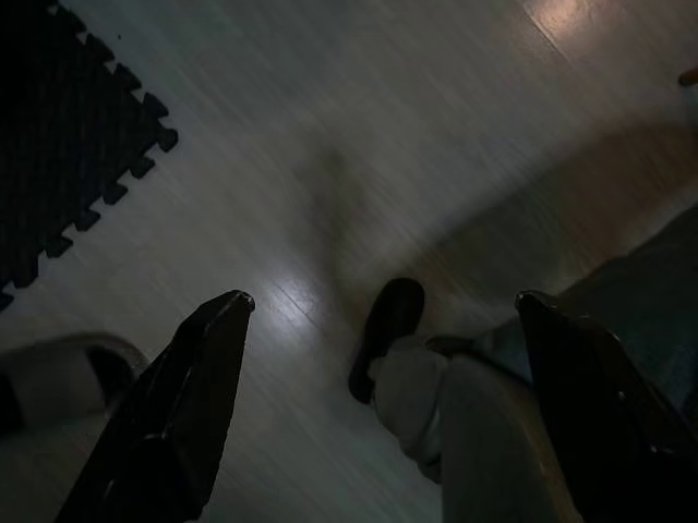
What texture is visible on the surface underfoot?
Fine, wood-grain-like streaks
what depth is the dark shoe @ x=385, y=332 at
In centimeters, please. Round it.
approx. 58 cm
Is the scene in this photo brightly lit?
No, the scene is dimly lit.
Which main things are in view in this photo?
The photo shows a floor, part of a dark mat with interlocking edges, a person's clothed leg and dark shoe, a rounded grey and black object, and two black gripper fingers.
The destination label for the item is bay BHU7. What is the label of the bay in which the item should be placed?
Bay BHU7
